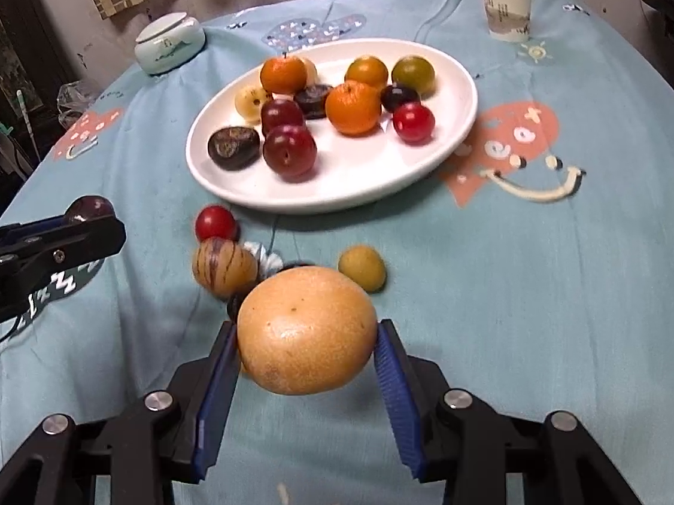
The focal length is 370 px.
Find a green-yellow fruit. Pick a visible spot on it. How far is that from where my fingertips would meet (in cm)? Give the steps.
Where the fingertips would meet: pixel (313, 338), depth ≈ 12.9 cm
Green-yellow fruit: pixel (360, 263), depth ≈ 20.2 cm
Forward = object depth - fingertip depth = 20.2 - 12.9 = 7.3 cm
Right of the fingertips ≈ 2.6 cm
Down from the fingertips ≈ -2.2 cm
Total distance = sqrt(forward^2 + right^2 + down^2) = sqrt(7.3^2 + 2.6^2 + (-2.2)^2) = 8.1 cm
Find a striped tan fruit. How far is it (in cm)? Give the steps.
Pixel: (223, 265)
Opposite edges: (207, 290), (239, 246)
Size in the image = sqrt((239 - 207)^2 + (290 - 246)^2) = 54 px
Actual size ≈ 3.3 cm
Depth = focal length * actual size / size in the image = 370 * 3.3 / 54 = 22.6 cm
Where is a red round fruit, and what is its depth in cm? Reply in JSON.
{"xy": [412, 120], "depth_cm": 25.7}
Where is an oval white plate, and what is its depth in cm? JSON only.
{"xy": [356, 171], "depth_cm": 27.1}
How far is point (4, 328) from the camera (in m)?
0.280
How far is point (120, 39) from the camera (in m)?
1.256
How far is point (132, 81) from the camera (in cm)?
61.3
